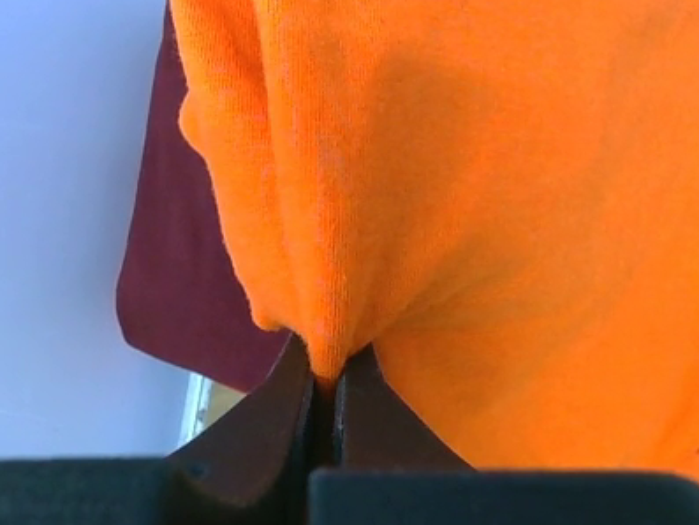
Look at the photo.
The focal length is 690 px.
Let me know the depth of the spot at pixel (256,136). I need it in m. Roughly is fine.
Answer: 0.12 meters
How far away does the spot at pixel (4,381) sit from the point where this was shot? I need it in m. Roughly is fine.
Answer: 0.37 meters
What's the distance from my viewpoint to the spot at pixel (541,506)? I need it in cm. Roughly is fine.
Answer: 3 centimeters
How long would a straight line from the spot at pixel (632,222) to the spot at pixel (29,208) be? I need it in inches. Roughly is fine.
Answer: 12 inches
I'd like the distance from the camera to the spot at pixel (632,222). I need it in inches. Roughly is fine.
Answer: 8 inches
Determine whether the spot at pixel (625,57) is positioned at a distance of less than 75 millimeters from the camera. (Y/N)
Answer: N
